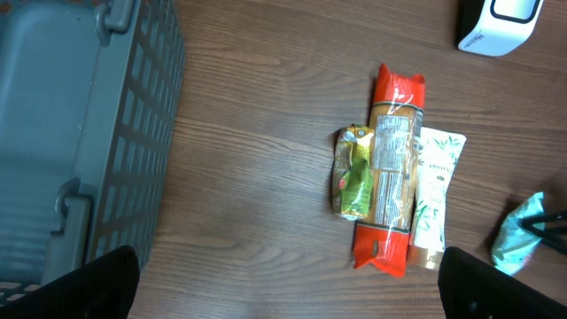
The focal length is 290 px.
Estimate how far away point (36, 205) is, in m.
0.375
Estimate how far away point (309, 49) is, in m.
0.459
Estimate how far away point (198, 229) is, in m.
0.417
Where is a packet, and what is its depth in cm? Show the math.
Location: (353, 180)
Endpoints: (351, 220), (353, 125)
Apparent size = √((353 − 351)² + (220 − 125)²) = 95 px
Actual size ≈ 12.8 cm
Distance = focal length × actual size ÷ apparent size = 290 × 12.8 ÷ 95 = 39.1 cm
